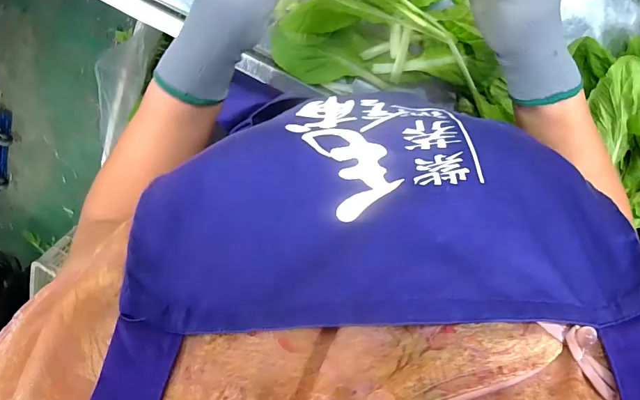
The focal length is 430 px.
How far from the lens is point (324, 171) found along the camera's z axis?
0.227 meters

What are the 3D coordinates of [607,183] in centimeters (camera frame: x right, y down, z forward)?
(23.6, -0.7, 29.7)

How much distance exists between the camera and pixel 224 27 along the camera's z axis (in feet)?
0.876

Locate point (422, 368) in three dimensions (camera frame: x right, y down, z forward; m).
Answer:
(0.035, 0.061, 0.141)

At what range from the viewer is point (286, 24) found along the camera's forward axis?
418 mm

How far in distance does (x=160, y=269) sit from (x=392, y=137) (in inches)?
5.82

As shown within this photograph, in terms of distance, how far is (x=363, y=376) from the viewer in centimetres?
15.3

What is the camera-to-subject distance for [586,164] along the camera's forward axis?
0.291 meters

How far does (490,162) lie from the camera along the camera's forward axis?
0.221 meters

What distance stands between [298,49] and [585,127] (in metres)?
0.290

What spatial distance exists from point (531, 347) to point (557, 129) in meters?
0.197

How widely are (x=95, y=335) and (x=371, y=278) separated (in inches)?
4.91

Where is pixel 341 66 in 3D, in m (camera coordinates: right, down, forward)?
(0.021, -0.138, 0.431)

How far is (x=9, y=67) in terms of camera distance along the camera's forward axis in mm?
1377

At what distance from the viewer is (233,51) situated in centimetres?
29.3

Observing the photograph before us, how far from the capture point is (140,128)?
314mm
